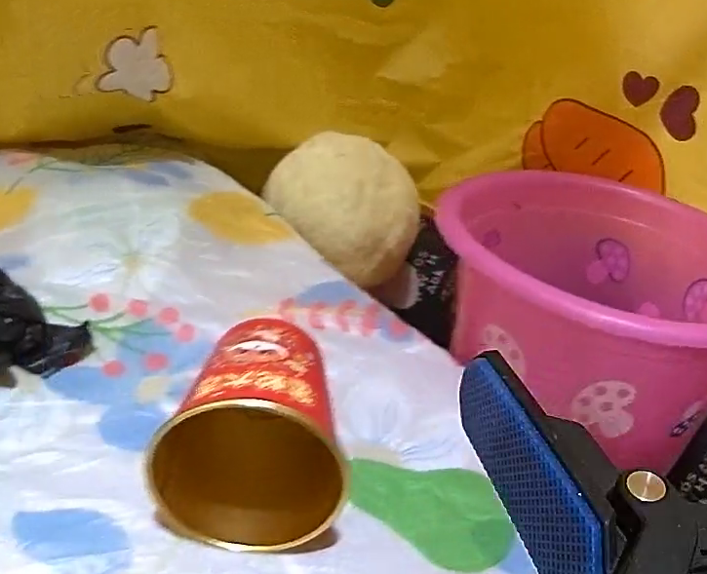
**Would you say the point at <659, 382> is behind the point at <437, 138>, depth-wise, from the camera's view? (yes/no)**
no

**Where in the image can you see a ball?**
<346, 219>

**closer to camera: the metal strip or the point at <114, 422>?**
no metal strip visible

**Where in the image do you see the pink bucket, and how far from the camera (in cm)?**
<609, 322>, 24.6 centimeters

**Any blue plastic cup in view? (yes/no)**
no

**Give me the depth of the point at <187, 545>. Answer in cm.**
21.0 centimeters

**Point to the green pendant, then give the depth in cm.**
no green pendant in this image

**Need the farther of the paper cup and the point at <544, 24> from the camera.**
the point at <544, 24>

